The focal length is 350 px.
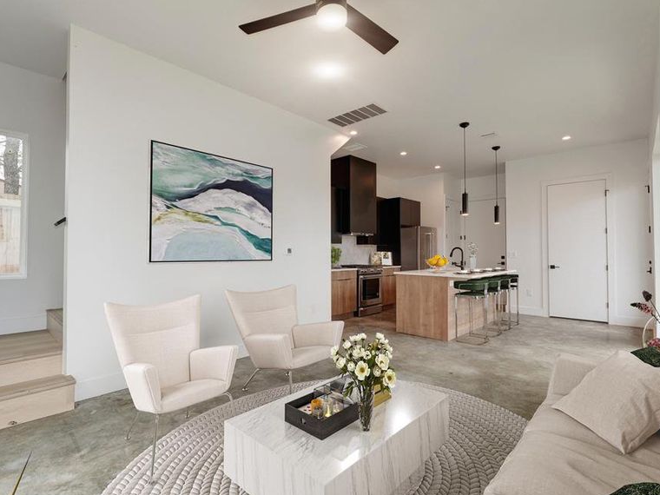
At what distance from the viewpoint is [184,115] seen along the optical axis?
3.46 m

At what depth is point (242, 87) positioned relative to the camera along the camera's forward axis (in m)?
3.82

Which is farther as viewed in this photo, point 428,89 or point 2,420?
point 428,89

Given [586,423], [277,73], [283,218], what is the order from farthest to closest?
[283,218] → [277,73] → [586,423]

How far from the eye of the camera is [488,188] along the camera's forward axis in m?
8.29

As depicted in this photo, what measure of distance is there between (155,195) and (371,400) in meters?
2.69

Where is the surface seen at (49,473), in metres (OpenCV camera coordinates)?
(-1.51, 1.22, 1.80)

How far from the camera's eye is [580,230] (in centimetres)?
640

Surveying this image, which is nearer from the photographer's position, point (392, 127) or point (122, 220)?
point (122, 220)

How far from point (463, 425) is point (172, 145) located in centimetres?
343

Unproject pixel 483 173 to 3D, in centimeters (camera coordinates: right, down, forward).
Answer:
(342, -167, 813)

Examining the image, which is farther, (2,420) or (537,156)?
(537,156)

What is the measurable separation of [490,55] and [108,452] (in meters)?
4.30

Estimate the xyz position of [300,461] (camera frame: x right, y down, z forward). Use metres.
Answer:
(-0.12, 0.83, 1.36)

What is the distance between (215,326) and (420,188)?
20.7 feet

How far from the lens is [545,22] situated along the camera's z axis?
113 inches

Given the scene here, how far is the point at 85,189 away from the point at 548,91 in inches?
191

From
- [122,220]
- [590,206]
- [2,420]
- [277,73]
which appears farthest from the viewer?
[590,206]

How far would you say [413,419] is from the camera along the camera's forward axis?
1.74m

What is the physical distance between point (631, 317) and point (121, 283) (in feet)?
24.1

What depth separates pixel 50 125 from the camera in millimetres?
3540

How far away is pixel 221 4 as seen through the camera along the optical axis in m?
2.54

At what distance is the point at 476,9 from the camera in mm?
2693
